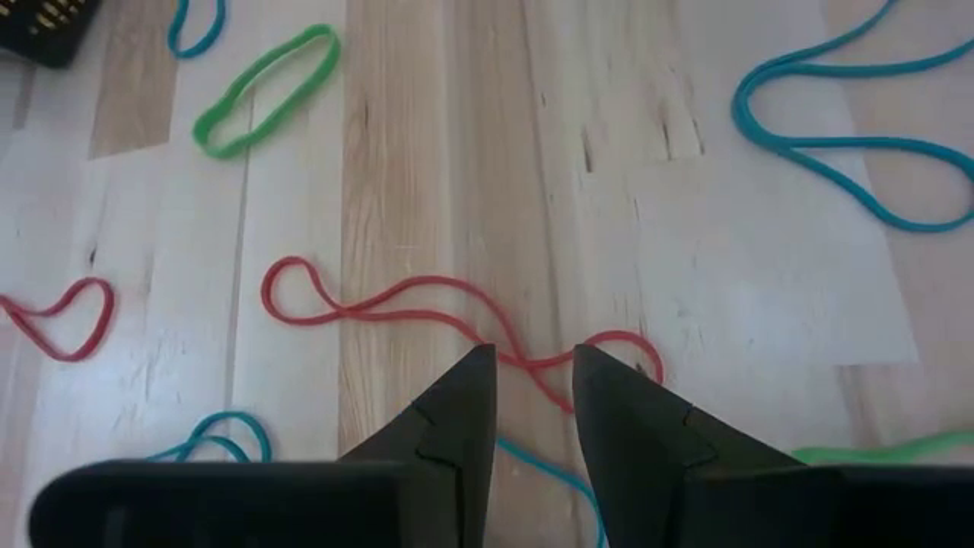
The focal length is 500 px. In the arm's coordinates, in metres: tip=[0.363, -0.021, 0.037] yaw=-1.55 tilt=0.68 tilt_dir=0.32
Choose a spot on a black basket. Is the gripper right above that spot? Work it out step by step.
Black basket: at (38, 35)
Going straight down, the gripper lands at: (559, 378)
Error right in the image ≈ -0.236 m
Error up in the image ≈ 0.161 m
Image right, in the arm's axes = (cos(yaw), sin(yaw)) = (cos(-1.55), sin(-1.55)) = (0.021, -1.000)
Image up, in the arm's axes = (-sin(yaw), cos(yaw)) = (1.000, 0.021)
Move = error right × image right + error up × image up = -0.236 × (0.021, -1.000) + 0.161 × (1.000, 0.021) = (0.156, 0.239) m
Target = tip + move = (0.363, -0.021) + (0.156, 0.239) = (0.519, 0.218) m
Length of the move = √(0.156² + 0.239²) = 0.285 m
Lined up (within 0.02 m)? 0.285 ≥ 0.02, so no
